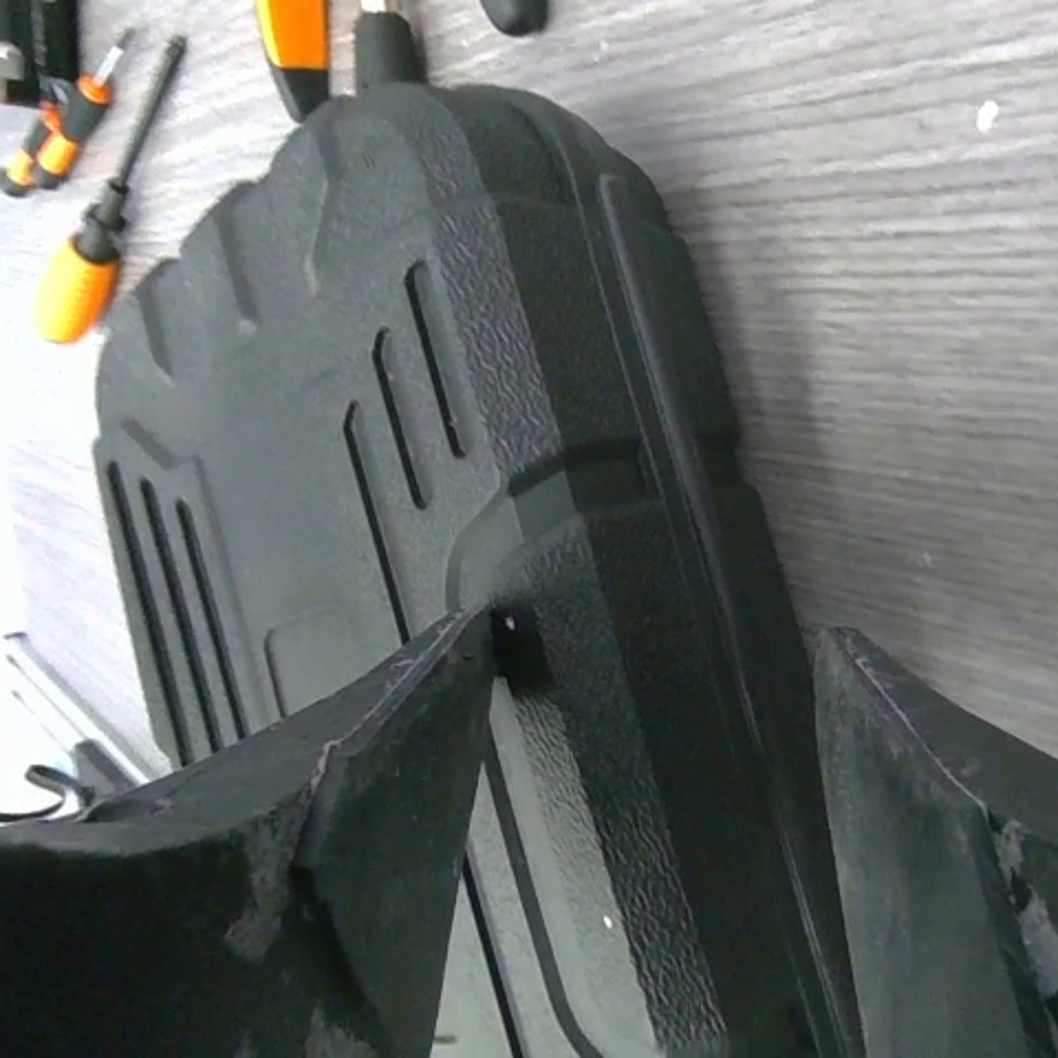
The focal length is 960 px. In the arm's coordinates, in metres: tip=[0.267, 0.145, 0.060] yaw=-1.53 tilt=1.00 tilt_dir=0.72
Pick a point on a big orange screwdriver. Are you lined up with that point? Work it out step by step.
Big orange screwdriver: at (84, 270)
Spot straight below the gripper: (651, 640)
Gap right in the image: about -0.389 m
Gap up in the image: about 0.084 m
Image right, in the arm's axes = (cos(yaw), sin(yaw)) = (cos(-1.53), sin(-1.53)) = (0.041, -0.999)
Image up, in the arm's axes = (-sin(yaw), cos(yaw)) = (0.999, 0.041)
Move = gap right * image right + gap up * image up = -0.389 * (0.041, -0.999) + 0.084 * (0.999, 0.041) = (0.068, 0.392) m
Goal = tip + move = (0.267, 0.145) + (0.068, 0.392) = (0.335, 0.537) m
Distance to move = sqrt(0.068^2 + 0.392^2) = 0.398 m
Lined up (within 0.02 m)? 0.398 >= 0.02, so no
